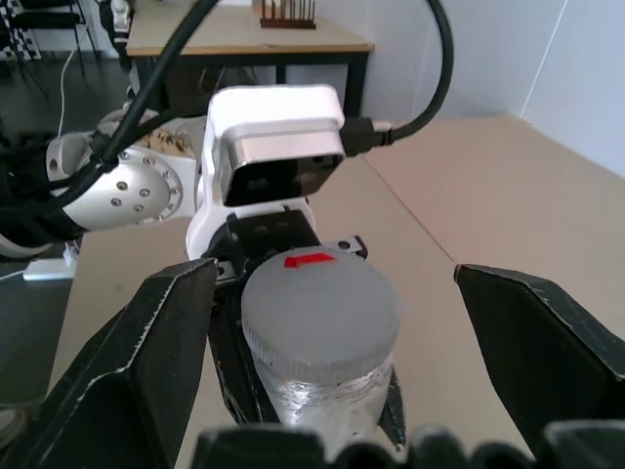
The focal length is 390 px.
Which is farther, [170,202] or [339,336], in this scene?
[170,202]

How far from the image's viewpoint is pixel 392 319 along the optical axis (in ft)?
0.365

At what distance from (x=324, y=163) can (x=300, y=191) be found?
0.026 meters

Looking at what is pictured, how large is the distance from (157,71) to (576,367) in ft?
0.468

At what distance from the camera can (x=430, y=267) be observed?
0.433 m

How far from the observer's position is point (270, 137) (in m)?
0.120

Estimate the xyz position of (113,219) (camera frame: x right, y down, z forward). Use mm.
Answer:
(-115, -9, 229)

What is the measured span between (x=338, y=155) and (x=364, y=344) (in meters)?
0.060

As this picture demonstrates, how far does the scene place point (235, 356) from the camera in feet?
0.425

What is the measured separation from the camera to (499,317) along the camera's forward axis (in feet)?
0.278

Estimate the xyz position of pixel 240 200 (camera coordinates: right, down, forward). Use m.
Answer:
(-0.026, -0.013, 0.147)

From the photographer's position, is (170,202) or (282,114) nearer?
(282,114)

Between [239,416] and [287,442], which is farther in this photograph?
[239,416]

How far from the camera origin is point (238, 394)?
128mm

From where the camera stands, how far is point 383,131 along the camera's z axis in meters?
0.166

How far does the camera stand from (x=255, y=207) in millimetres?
174

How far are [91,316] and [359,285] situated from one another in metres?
0.315

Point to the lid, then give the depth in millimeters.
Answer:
[320, 302], 115 millimeters
